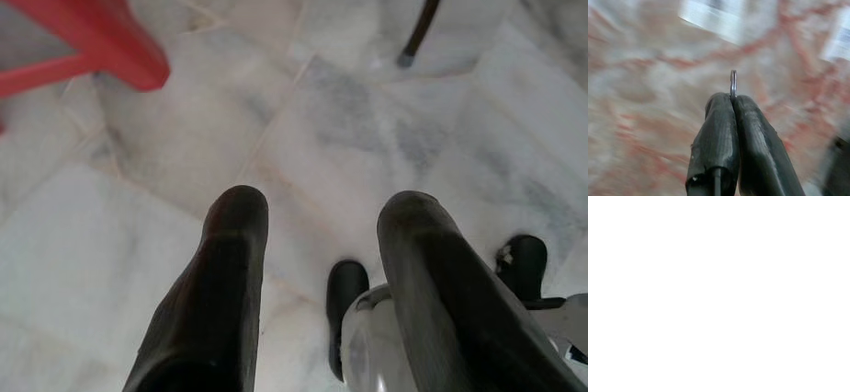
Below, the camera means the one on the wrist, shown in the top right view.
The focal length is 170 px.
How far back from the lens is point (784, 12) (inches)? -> 11in
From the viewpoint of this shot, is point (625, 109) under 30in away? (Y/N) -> Y
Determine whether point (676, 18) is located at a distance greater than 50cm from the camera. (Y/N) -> N
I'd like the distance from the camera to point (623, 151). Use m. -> 0.31m
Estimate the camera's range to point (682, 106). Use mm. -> 304mm
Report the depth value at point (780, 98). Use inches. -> 14in
